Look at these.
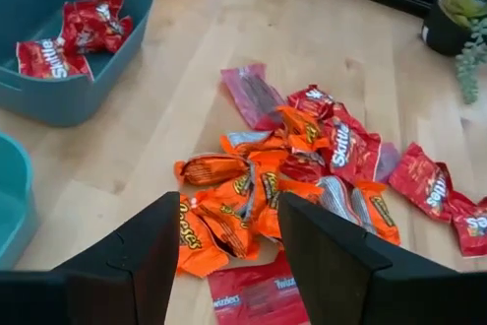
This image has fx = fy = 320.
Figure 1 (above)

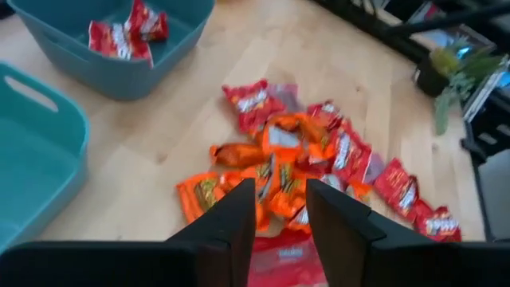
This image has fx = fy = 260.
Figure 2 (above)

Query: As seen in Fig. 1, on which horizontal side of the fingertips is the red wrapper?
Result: Right
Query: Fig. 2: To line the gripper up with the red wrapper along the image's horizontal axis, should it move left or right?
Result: Left
